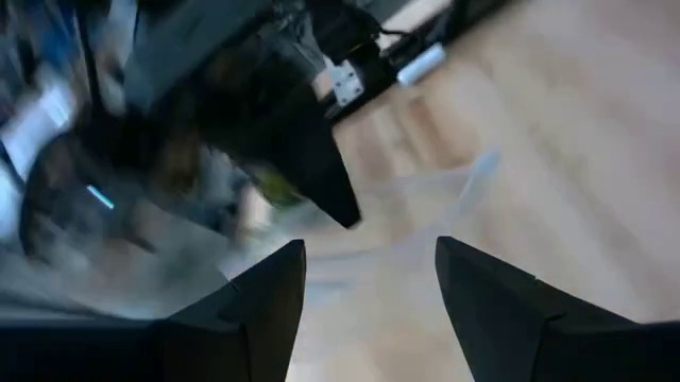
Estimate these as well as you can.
Operator: Tell me: pixel x=627, y=283 or pixel x=634, y=122, which is nearer the camera?
Robot: pixel x=627, y=283
Operator: Determine whether pixel x=417, y=252 or pixel x=598, y=175 is closer to the camera.
Robot: pixel x=598, y=175
Operator: Check if pixel x=418, y=327 is closer to camera than pixel x=342, y=189.
Robot: no
Operator: So how far away from us is pixel x=332, y=296 in this picture, in millimeters?
Robot: 477
Operator: In the actual world, pixel x=598, y=175 is how far from pixel x=627, y=283, in millimeters?
Robot: 112
Operator: How far is pixel x=418, y=327 from pixel x=332, y=296, in millimeters?
Robot: 133
